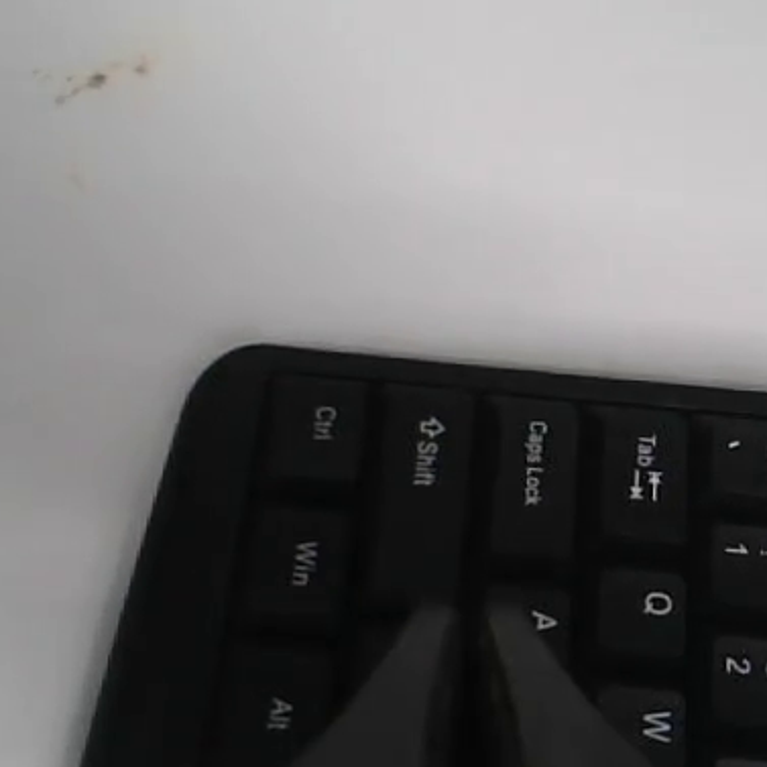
Q1. Is the keyboard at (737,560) further left than the gripper is?
A1. No.

Q2. From where this photo was taken, how far away is the keyboard? [cm]
A2. I'd say 16.9 cm.

